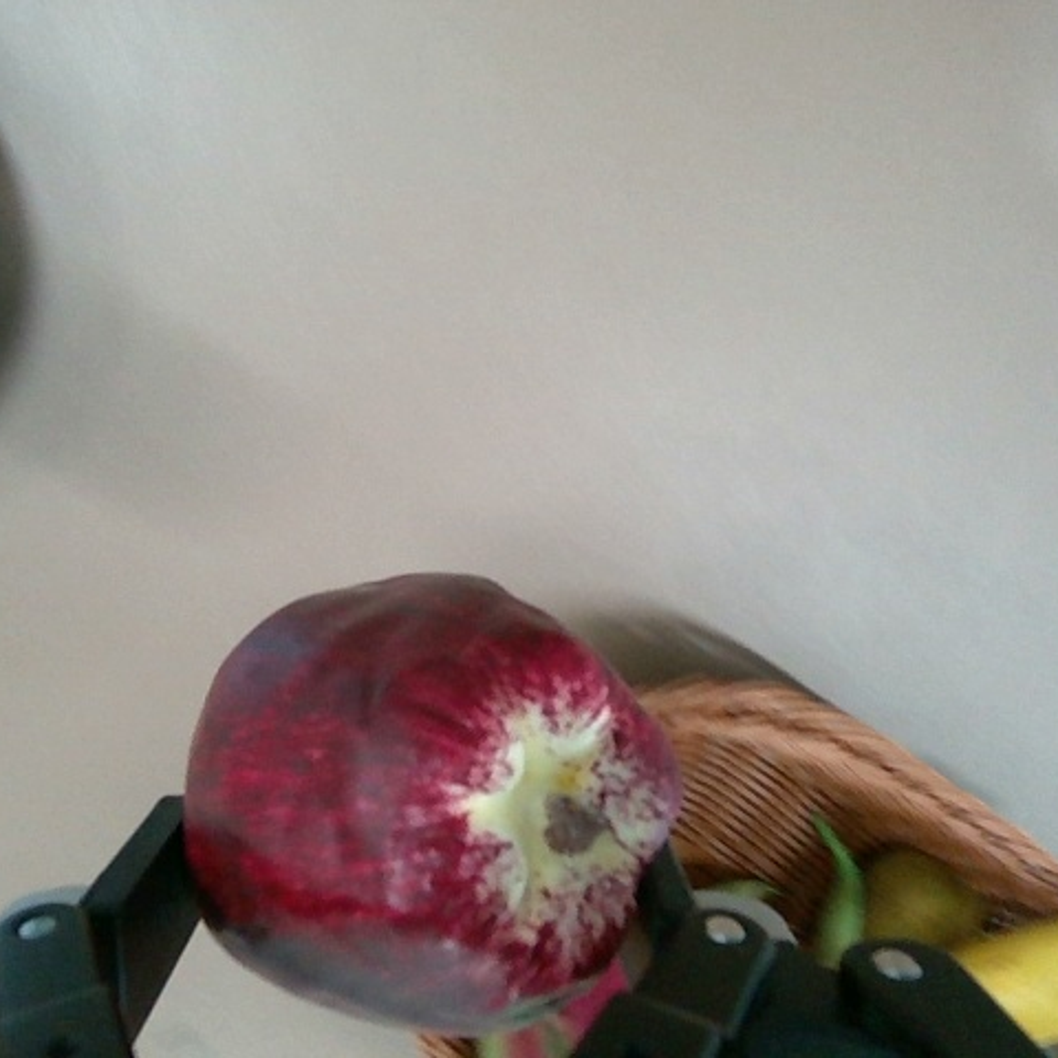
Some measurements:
The dark red apple is approximately 0.075 m in width.
By my estimate, the dark red apple is 0.114 m from the camera.
